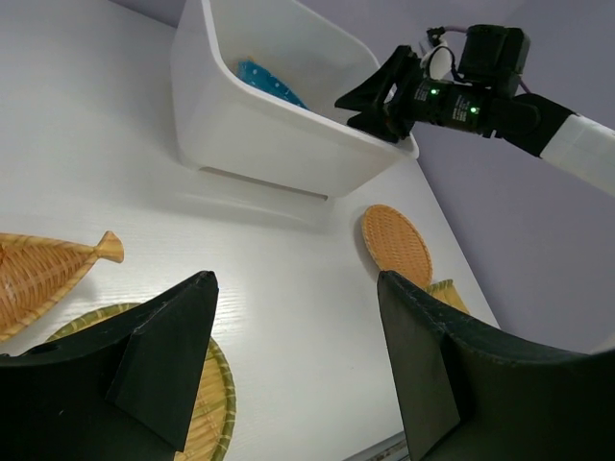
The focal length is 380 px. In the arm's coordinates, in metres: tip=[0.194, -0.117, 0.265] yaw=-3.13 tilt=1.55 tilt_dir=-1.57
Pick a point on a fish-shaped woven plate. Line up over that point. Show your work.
Fish-shaped woven plate: pixel (41, 269)
Spot straight below the gripper: (123, 408)
Gap right in the picture ≈ -0.099 m
Gap up in the picture ≈ 0.090 m
Picture right, in the arm's axes = (cos(yaw), sin(yaw)) = (cos(-3.13), sin(-3.13)) = (-1.000, -0.012)
Picture up, in the arm's axes = (-sin(yaw), cos(yaw)) = (0.012, -1.000)
Move = gap right * picture right + gap up * picture up = -0.099 * (-1.000, -0.012) + 0.090 * (0.012, -1.000) = (0.100, -0.089) m
Goal = tip + move = (0.194, -0.117) + (0.100, -0.089) = (0.294, -0.206) m
Distance to move = sqrt(0.100^2 + (-0.089)^2) = 0.134 m
Lined up before the move (within 0.02 m)? 0.134 >= 0.02, so no
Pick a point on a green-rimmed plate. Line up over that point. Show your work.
Green-rimmed plate: pixel (212, 424)
Spot straight below the gripper: (123, 408)
Gap right in the picture ≈ 0.078 m
Gap up in the picture ≈ -0.006 m
Picture right, in the arm's axes = (cos(yaw), sin(yaw)) = (cos(-3.13), sin(-3.13)) = (-1.000, -0.012)
Picture up, in the arm's axes = (-sin(yaw), cos(yaw)) = (0.012, -1.000)
Move = gap right * picture right + gap up * picture up = 0.078 * (-1.000, -0.012) + (-0.006) * (0.012, -1.000) = (-0.078, 0.005) m
Goal = tip + move = (0.194, -0.117) + (-0.078, 0.005) = (0.116, -0.112) m
Distance to move = sqrt((-0.078)^2 + 0.005^2) = 0.078 m
Lined up before the move (within 0.02 m)? 0.078 >= 0.02, so no
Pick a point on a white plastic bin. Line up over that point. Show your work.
White plastic bin: pixel (235, 129)
Spot straight below the gripper: (123, 408)
Gap right in the picture ≈ 0.017 m
Gap up in the picture ≈ 0.287 m
Picture right, in the arm's axes = (cos(yaw), sin(yaw)) = (cos(-3.13), sin(-3.13)) = (-1.000, -0.012)
Picture up, in the arm's axes = (-sin(yaw), cos(yaw)) = (0.012, -1.000)
Move = gap right * picture right + gap up * picture up = 0.017 * (-1.000, -0.012) + 0.287 * (0.012, -1.000) = (-0.014, -0.287) m
Goal = tip + move = (0.194, -0.117) + (-0.014, -0.287) = (0.180, -0.404) m
Distance to move = sqrt((-0.014)^2 + (-0.287)^2) = 0.287 m
Lined up before the move (within 0.02 m)? 0.287 >= 0.02, so no
